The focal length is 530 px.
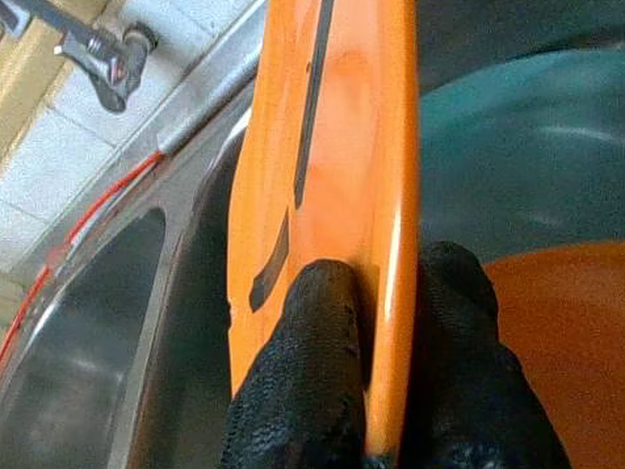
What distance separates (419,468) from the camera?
0.06m

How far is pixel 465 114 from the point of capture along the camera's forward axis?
0.37 meters

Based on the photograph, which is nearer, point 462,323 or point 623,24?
point 462,323

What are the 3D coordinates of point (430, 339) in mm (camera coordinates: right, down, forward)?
(15, 14, 67)

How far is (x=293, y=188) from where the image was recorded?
0.16 meters

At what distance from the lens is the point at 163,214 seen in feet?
1.51

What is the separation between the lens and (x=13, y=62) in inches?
20.82

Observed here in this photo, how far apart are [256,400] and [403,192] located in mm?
31

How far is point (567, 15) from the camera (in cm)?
29.2

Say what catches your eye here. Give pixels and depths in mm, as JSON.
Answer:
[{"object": "plate", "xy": [327, 114], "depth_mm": 132}, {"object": "teal bowl", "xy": [563, 141], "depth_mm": 324}]

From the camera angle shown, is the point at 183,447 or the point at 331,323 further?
the point at 183,447

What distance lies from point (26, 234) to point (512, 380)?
30.43 inches

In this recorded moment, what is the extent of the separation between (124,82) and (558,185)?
336 mm

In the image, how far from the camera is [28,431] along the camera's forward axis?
2.000 ft

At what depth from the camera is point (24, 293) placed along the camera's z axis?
76.8cm

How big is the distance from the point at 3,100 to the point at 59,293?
22.0 cm

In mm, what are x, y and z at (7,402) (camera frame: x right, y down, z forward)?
(-357, 197, 626)

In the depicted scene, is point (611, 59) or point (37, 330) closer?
point (611, 59)
